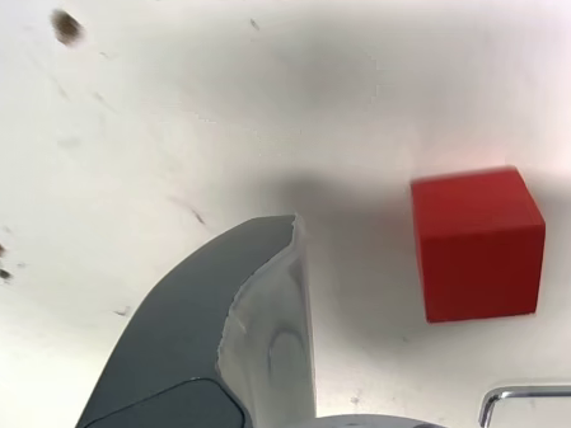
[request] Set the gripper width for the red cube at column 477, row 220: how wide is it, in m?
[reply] approx. 0.040 metres
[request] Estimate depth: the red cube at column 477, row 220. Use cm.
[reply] approx. 16.3 centimetres
